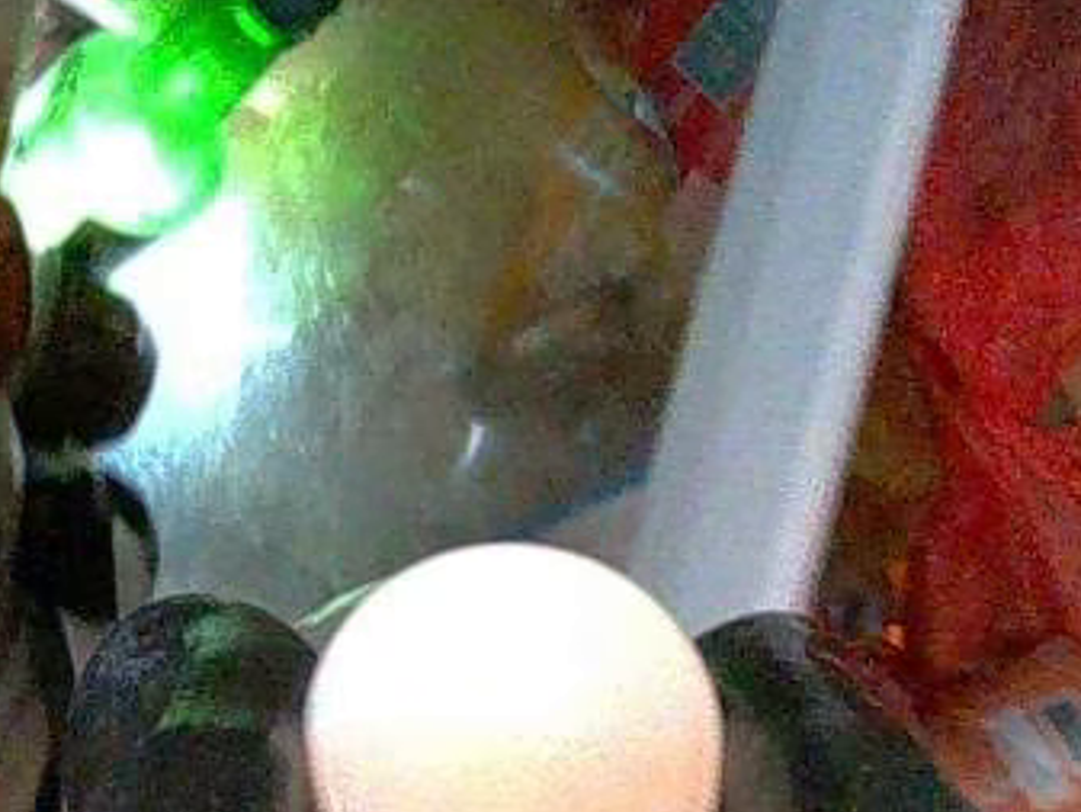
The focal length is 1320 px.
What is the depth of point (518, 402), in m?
0.39
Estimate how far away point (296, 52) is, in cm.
44.6
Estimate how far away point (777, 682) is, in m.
0.09
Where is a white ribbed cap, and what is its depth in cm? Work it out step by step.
Pixel: (511, 710)
Opposite edges: (309, 760), (720, 760)
Size in pixels = 720 − 309 = 411 px
True size ≈ 2.6 cm
Depth = focal length × true size ÷ size in pixels = 1320 × 2.6 ÷ 411 = 8.4 cm
